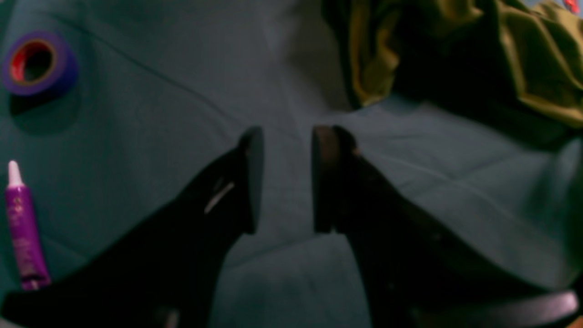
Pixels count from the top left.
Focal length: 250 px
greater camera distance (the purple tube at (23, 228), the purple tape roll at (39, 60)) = purple tape roll
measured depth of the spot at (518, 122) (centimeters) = 28.0
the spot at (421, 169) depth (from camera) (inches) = 9.4
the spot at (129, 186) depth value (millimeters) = 182
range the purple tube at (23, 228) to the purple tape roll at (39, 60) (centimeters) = 12.3
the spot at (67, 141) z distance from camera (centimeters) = 17.8
